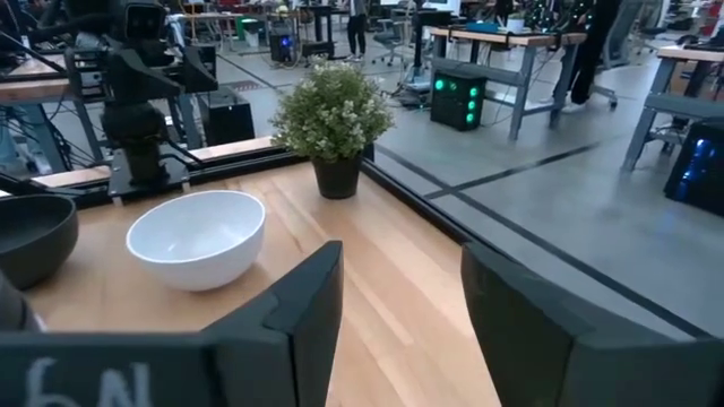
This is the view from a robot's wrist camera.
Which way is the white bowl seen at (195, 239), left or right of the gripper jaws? left
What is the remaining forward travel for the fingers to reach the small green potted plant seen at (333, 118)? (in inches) approximately 17.2 inches
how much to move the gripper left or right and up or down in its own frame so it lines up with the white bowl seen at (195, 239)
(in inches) left by 9.1 inches, down by 6.3 inches
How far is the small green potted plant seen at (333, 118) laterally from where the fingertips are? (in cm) left by 5.0 centimetres
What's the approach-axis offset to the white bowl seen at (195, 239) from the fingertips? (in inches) approximately 13.5 inches
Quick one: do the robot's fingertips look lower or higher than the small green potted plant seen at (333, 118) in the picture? lower
